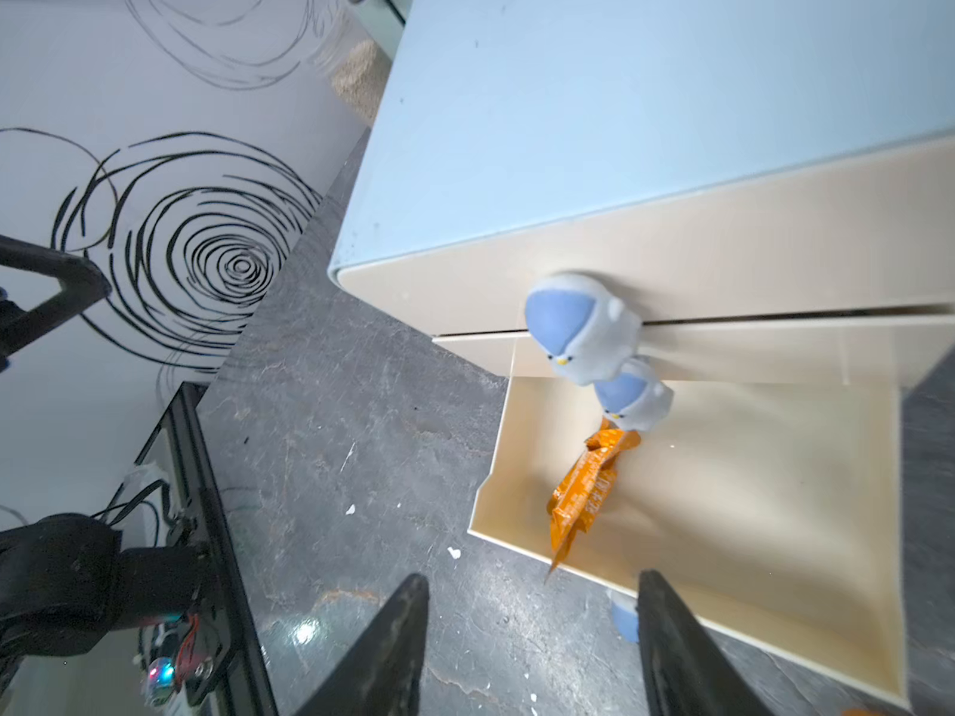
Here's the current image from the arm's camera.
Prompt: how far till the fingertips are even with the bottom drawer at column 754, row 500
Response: 8.0 cm.

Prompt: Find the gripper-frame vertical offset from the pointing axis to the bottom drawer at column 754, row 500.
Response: Down: 5.4 cm.

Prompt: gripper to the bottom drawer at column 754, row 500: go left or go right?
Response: Right.

